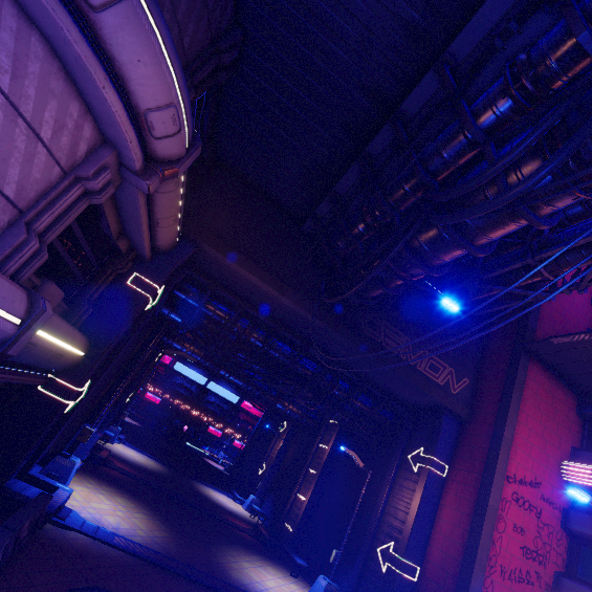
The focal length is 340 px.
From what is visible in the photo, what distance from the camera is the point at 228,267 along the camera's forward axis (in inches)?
508

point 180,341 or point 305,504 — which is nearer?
point 305,504

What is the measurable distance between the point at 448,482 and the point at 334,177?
12714 mm

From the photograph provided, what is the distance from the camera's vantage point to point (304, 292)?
42.9ft

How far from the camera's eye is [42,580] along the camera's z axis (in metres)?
7.04

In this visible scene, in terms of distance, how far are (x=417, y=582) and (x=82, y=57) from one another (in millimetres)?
17299

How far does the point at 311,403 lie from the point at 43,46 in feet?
52.8

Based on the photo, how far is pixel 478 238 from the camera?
7.83m

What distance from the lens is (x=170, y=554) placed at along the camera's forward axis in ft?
37.0

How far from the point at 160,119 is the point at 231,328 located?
1061 centimetres

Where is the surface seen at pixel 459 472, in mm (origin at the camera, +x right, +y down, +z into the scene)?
(6617, 7148, 13059)

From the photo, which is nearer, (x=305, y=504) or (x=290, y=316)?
(x=290, y=316)

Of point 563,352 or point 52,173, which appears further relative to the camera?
point 563,352

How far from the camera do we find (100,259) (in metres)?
10.4

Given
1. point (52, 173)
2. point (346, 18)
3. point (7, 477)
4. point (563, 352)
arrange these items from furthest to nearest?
point (563, 352)
point (7, 477)
point (346, 18)
point (52, 173)

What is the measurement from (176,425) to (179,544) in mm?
47409

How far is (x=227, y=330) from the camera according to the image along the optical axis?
16.6m

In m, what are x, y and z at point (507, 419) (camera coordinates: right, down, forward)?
(8.13, 4.77, 12.42)

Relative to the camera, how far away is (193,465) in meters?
32.6

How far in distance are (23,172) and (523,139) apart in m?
8.09

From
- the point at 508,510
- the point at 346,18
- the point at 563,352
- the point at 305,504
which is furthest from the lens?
the point at 305,504

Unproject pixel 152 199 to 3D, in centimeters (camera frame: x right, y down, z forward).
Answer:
(-363, -242, 874)

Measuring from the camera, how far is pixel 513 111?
6.23 metres
